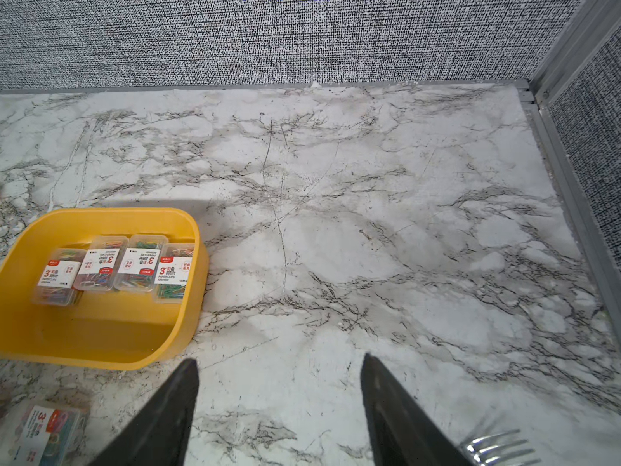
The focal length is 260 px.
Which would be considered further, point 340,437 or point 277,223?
point 277,223

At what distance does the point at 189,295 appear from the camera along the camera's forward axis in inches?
10.02

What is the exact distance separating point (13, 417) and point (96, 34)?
1.878 feet

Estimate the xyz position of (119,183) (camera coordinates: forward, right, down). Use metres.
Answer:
(0.403, -0.324, -0.078)

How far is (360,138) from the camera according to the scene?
16.85 inches

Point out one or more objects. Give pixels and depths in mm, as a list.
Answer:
- box (90, 338): 293 mm
- fork (498, 447): 259 mm

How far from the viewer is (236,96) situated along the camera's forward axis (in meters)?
0.488

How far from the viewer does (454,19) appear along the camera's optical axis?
0.428 metres

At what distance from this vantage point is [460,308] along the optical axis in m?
0.312

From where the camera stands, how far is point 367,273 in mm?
330

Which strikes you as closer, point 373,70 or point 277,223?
point 277,223

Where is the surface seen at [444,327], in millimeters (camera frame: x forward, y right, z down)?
(303, 142, 95)

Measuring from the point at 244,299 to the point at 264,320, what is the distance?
3.6cm

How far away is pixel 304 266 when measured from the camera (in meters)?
0.334

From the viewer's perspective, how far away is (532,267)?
331mm

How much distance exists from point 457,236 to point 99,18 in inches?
26.16

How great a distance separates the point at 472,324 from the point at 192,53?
588 mm
